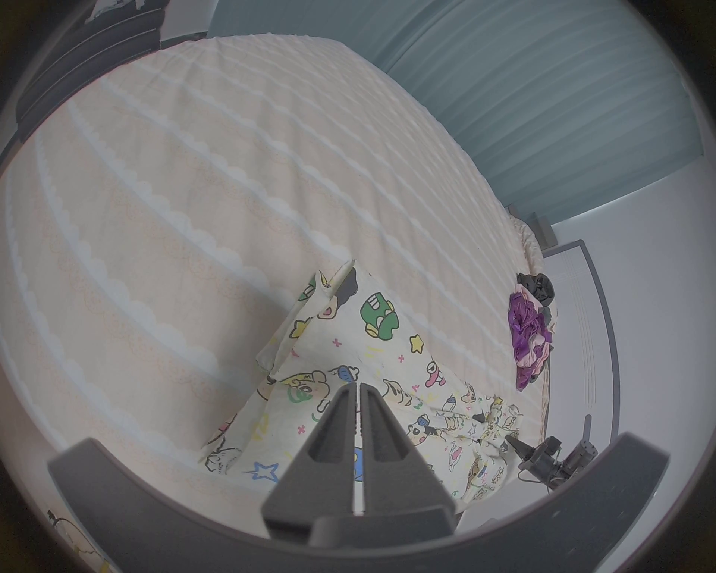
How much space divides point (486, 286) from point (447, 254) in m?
0.180

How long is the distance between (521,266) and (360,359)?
105.9 centimetres

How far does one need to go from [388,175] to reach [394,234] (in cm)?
12.6

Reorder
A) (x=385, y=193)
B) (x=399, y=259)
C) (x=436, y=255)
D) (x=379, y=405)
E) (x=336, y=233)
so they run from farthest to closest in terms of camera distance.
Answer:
(x=436, y=255), (x=385, y=193), (x=399, y=259), (x=336, y=233), (x=379, y=405)

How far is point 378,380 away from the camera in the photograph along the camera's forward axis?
0.163m

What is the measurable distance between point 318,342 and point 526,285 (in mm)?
893

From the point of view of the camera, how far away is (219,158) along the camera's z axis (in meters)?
0.155

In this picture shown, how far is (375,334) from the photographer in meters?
0.183

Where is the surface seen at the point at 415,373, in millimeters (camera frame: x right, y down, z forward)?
(65, 97, 201)

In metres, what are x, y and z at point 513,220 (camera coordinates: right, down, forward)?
(1.088, -0.464, 1.078)

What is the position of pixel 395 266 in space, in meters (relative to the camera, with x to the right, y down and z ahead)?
(0.051, -0.027, 0.254)

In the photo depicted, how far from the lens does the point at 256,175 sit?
17.4 centimetres

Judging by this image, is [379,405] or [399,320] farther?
[399,320]

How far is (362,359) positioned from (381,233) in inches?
6.51

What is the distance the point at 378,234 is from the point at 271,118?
0.228 meters

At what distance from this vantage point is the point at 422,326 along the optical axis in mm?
254

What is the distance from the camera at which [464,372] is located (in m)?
0.287

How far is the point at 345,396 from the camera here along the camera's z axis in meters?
0.078

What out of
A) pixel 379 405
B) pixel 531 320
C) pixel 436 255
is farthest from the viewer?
pixel 531 320

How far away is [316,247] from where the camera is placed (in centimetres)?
19.5

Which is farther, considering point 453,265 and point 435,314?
point 453,265

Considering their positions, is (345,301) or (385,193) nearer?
(345,301)

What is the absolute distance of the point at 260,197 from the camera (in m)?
0.173
